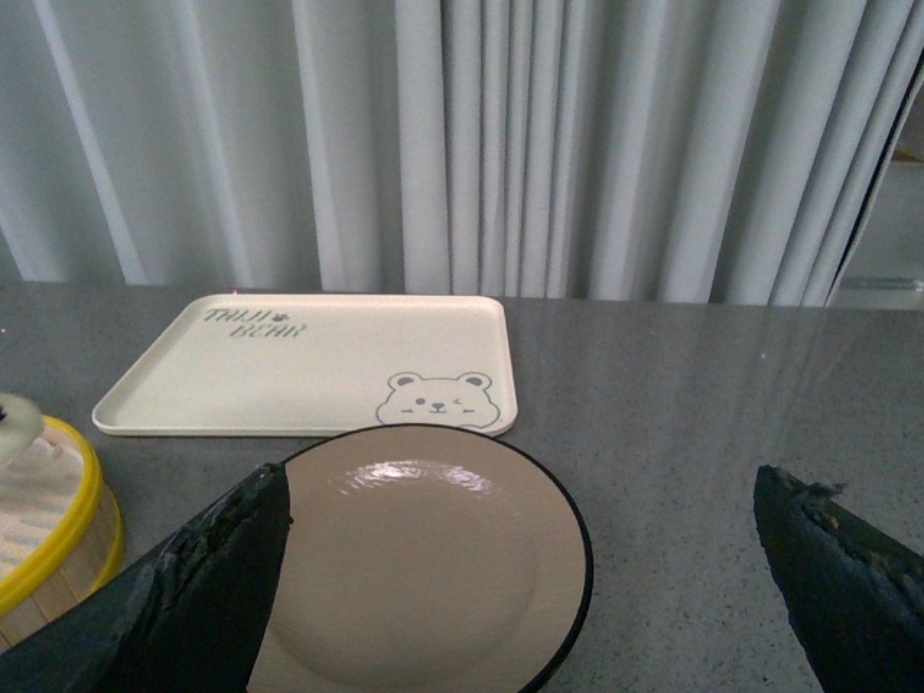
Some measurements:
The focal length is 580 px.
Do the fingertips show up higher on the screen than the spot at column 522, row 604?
yes

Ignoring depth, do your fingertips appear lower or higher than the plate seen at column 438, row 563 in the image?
higher

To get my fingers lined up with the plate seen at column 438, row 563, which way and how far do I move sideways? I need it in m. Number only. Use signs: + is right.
-0.024

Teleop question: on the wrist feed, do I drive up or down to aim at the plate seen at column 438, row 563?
down

